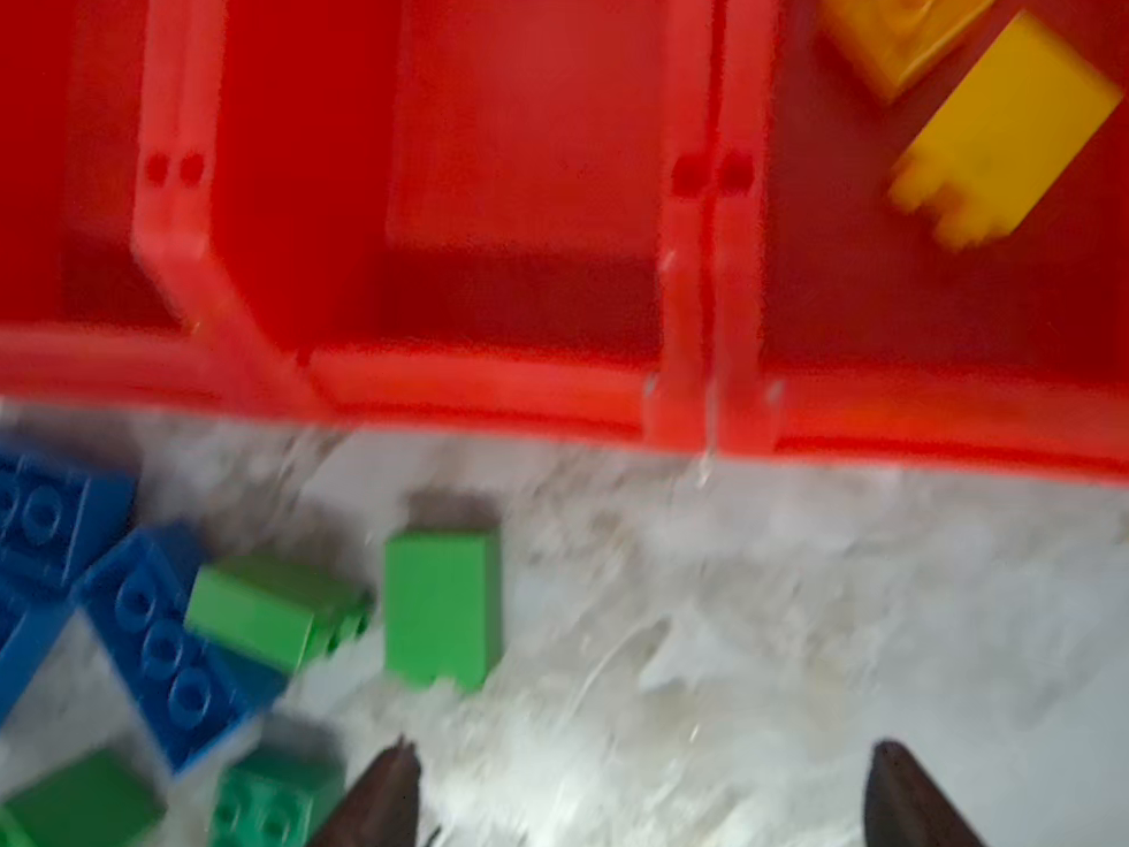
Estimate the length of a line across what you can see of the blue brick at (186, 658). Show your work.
Physical size ≈ 6.5 cm
Endpoints: (116, 546), (232, 731)
Size in the image = √((232 − 116)² + (731 − 546)²) = 218 px
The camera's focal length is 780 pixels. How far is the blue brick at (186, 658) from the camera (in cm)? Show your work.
Distance from the camera = focal length × physical size / size in the image = 780 × 6.5 / 218 = 23.3 cm
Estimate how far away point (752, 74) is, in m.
0.154
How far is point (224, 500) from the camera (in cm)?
25.7
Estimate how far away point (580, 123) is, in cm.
23.9
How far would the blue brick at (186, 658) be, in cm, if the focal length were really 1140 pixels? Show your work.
Distance from the camera = focal length × physical size / size in the image = 1140 × 6.5 / 218 = 34.0 cm
